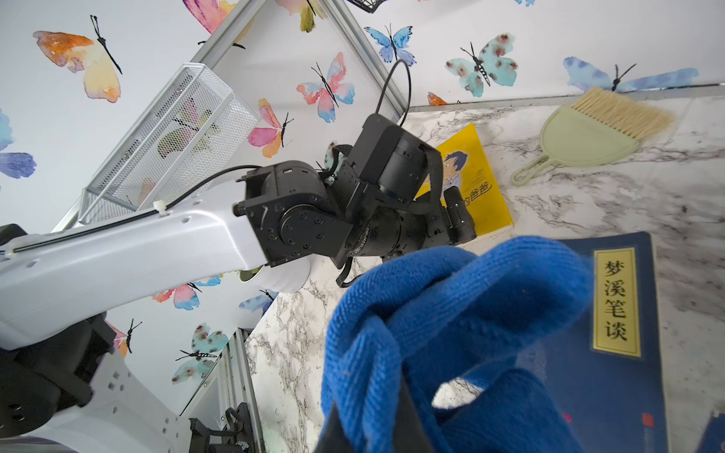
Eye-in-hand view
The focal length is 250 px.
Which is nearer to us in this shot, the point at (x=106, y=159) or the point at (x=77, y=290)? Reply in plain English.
The point at (x=77, y=290) is in front.
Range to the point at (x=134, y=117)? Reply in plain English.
47.2 centimeters, roughly.
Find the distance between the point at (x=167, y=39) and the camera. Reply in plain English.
That's 46.5 centimeters.
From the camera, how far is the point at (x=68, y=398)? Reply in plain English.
Depth: 20.8 centimeters.
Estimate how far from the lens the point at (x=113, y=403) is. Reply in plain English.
Roughly 24.9 centimeters.
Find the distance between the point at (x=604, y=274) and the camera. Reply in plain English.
That's 25.3 centimeters.
